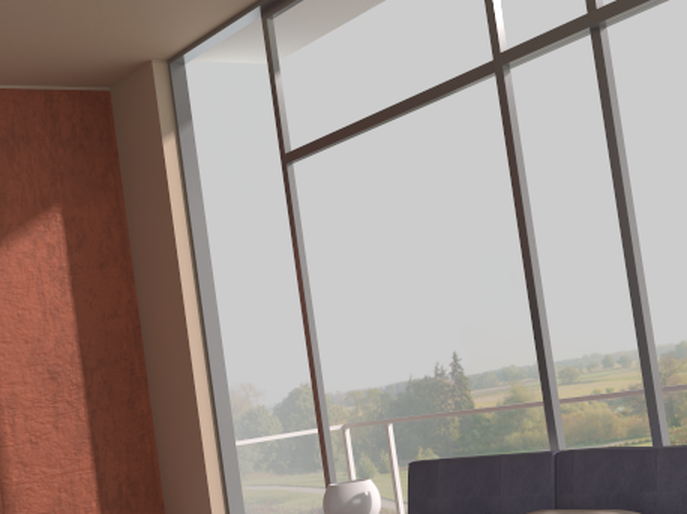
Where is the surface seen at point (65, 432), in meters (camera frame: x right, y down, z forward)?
(-1.48, 0.94, 7.29)

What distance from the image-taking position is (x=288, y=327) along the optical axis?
24213 mm

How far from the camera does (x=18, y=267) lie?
731 centimetres

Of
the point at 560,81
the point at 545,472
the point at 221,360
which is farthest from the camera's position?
the point at 560,81

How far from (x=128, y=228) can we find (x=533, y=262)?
337cm

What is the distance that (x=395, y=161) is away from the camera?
24231 millimetres

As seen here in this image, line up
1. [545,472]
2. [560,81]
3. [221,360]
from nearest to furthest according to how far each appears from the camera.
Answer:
[545,472]
[221,360]
[560,81]

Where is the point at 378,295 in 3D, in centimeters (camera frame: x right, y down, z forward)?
(64, 71, 2404)

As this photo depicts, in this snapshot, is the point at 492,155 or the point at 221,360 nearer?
the point at 221,360

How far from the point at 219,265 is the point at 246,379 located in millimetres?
2125

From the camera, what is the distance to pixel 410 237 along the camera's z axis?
2406cm

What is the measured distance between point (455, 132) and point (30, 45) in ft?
58.3

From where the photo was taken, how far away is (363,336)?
2402cm

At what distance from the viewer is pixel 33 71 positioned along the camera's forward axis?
7.22 metres

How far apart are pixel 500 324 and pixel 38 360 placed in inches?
670

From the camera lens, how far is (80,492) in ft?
23.9

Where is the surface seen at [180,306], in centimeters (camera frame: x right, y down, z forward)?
(-85, 26, 717)

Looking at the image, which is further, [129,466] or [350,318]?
[350,318]

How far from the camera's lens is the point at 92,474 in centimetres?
733

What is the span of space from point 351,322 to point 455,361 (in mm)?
1997

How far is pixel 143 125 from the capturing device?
24.3 feet

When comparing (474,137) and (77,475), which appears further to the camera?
(474,137)

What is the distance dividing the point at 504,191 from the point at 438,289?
7.05ft
